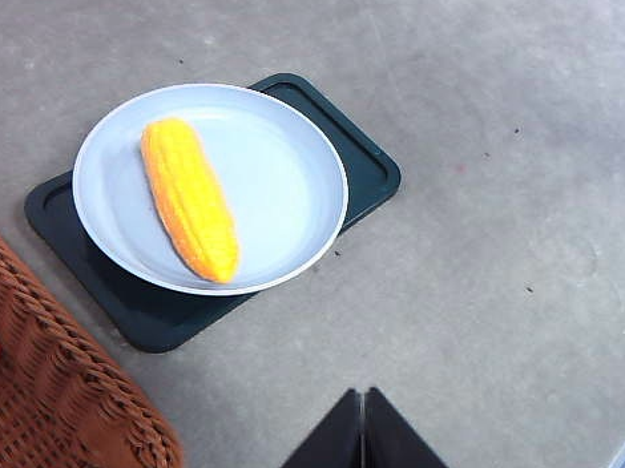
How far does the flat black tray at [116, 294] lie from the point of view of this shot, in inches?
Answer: 17.2 in from the camera.
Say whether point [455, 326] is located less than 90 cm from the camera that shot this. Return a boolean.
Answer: true
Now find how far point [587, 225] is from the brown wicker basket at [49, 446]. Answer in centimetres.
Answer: It comes to 47.6 cm.
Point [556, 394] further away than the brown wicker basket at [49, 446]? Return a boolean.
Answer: true
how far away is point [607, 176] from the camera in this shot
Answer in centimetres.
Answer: I'd say 60.1 cm.
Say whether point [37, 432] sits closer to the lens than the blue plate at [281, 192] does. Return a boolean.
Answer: true
